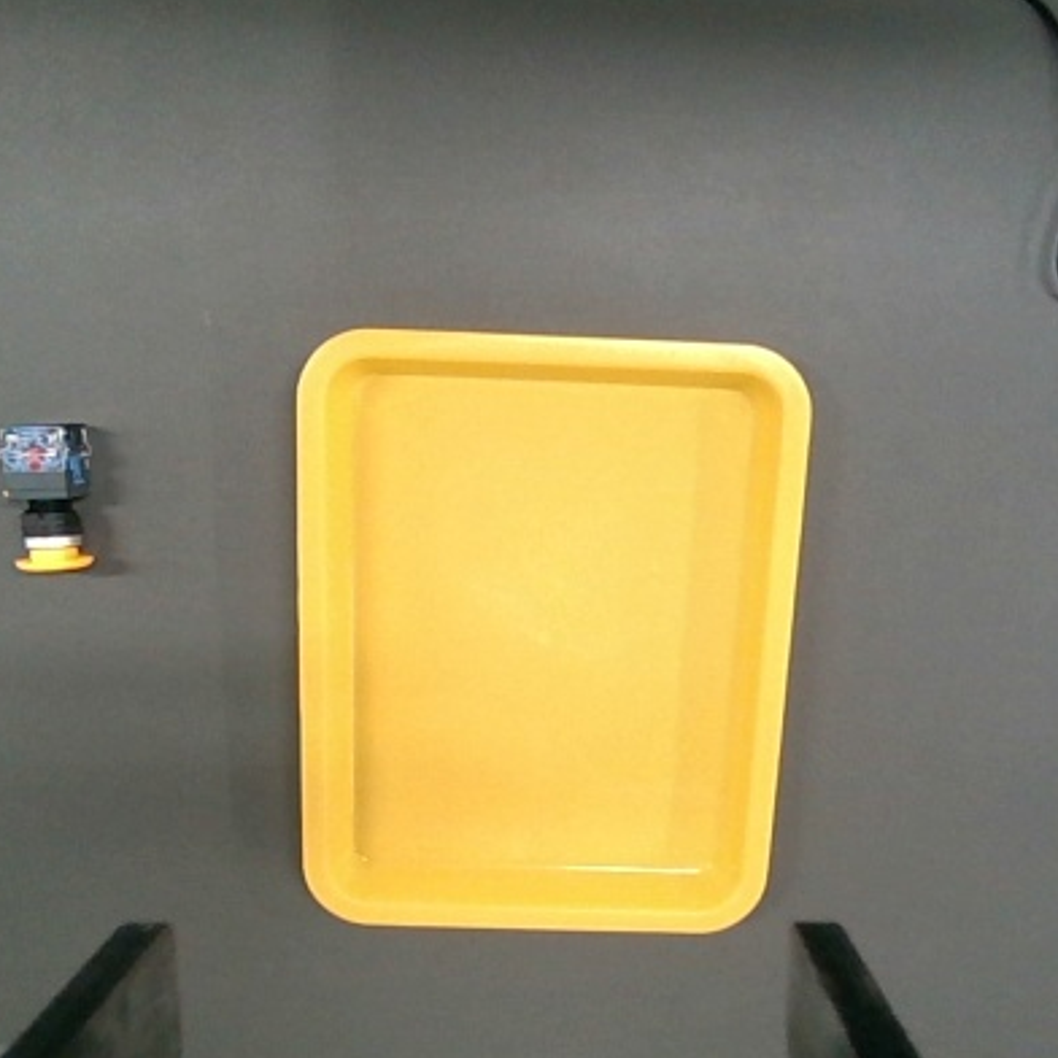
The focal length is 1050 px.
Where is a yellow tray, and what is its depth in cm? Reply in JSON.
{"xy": [551, 533], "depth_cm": 58.0}
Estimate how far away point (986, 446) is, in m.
0.57
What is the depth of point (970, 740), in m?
0.61
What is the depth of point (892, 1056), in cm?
11.4
